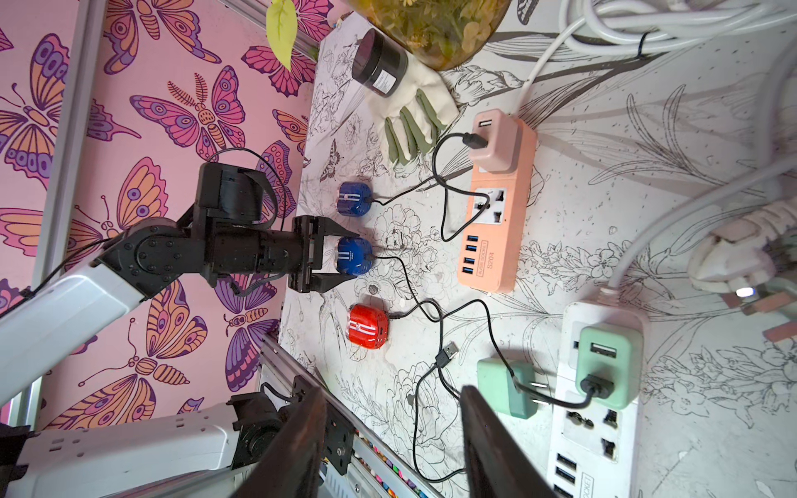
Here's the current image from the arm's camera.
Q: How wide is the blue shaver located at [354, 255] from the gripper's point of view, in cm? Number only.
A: 6.1
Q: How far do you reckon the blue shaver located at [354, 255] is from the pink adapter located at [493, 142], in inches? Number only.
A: 10.2
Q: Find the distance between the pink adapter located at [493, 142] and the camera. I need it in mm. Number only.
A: 233
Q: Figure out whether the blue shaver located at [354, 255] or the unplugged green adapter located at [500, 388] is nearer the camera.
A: unplugged green adapter
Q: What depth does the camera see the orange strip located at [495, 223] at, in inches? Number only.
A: 10.7
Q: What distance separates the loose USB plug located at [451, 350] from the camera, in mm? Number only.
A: 325
